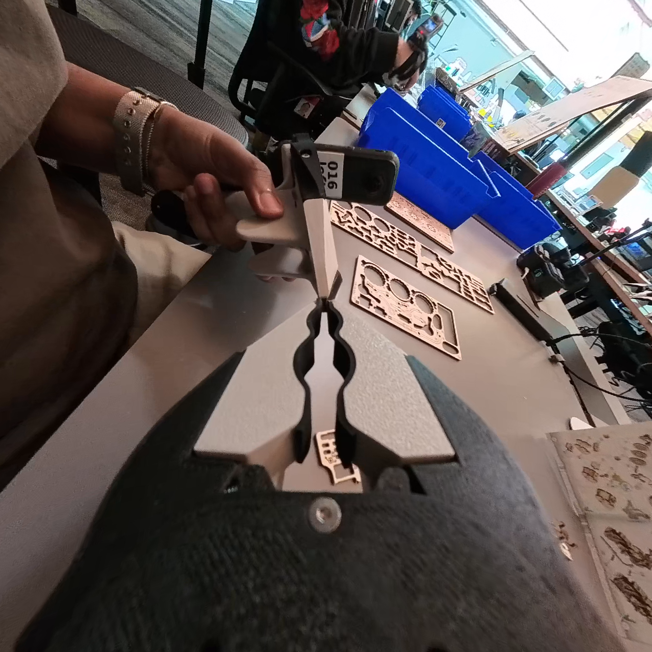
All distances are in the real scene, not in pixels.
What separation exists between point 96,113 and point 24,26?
90mm

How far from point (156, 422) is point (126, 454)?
20mm

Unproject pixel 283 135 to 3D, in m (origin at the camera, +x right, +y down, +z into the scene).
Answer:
(-0.167, -0.743, 1.066)

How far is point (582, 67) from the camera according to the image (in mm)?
4127

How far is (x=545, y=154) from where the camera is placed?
13.732 feet

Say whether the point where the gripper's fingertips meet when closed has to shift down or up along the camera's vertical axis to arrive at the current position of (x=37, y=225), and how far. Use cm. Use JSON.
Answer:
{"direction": "up", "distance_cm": 4.5}

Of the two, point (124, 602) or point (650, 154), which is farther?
point (650, 154)

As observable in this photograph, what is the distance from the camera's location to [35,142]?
0.212 m

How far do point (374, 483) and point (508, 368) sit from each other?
16.12 inches

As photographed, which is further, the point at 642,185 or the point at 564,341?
the point at 642,185

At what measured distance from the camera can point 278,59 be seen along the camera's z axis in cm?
88.0

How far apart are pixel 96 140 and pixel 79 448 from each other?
0.221 metres

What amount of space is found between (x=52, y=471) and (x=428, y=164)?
2.074 ft

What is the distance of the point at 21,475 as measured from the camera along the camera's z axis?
4.78 inches

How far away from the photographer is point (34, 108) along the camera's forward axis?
136mm

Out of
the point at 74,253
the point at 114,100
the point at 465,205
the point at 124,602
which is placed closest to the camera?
the point at 124,602

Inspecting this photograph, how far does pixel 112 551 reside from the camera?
49mm

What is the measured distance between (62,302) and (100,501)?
0.386 ft

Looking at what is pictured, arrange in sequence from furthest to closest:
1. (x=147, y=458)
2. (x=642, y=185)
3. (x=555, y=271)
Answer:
(x=642, y=185) > (x=555, y=271) > (x=147, y=458)

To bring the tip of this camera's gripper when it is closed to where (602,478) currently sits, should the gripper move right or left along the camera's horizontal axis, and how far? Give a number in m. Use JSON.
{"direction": "right", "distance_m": 0.292}

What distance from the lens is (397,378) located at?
0.278 feet

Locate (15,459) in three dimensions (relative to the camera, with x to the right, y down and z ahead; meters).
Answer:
(-0.163, 0.070, 0.144)

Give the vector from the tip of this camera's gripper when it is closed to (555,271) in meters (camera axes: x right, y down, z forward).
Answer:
(0.541, -0.113, 0.493)

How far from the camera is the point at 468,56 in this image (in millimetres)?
4368

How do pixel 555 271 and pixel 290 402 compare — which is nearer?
pixel 290 402

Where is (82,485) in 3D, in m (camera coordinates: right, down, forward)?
(-0.115, 0.075, 0.129)

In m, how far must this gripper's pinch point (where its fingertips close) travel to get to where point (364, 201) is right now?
0.159
